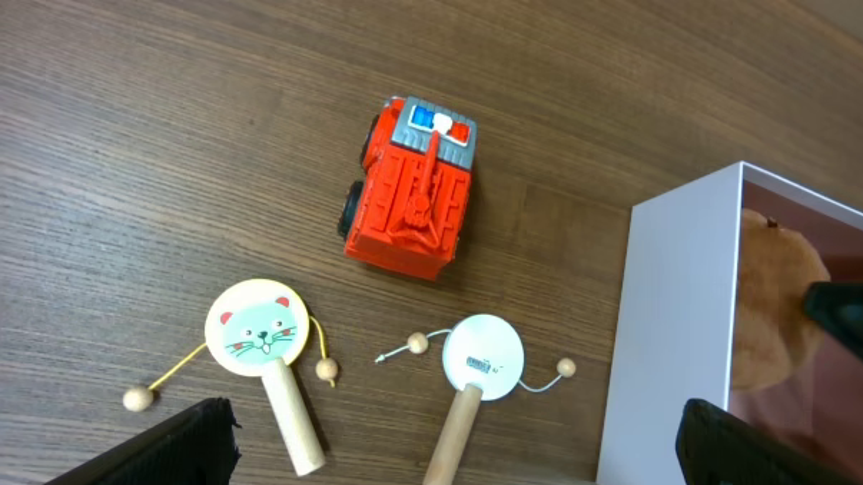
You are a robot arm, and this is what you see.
Pushing the white drum rattle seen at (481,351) over toward the brown plush toy: left or right, camera view? -> right
Suppose you stand behind the camera facing the same way. Which shoulder, right or left, is the brown plush toy closer to? -> right
